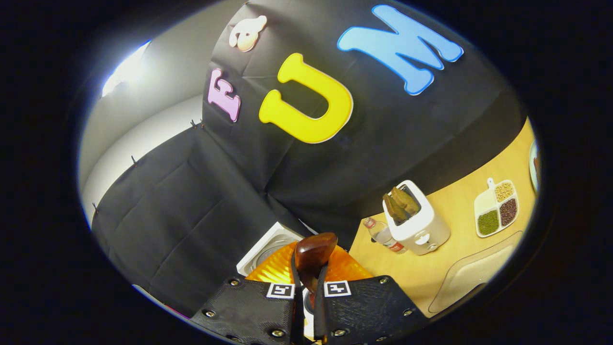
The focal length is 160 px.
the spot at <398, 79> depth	25.7 cm
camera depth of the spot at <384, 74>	26.6 cm
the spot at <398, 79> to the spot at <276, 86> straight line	36.8 cm
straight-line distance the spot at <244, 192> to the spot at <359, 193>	57.5 cm
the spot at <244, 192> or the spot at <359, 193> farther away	The spot at <244, 192>
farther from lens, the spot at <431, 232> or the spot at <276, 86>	The spot at <276, 86>
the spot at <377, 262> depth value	39.3 cm
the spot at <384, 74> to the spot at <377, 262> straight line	63.0 cm
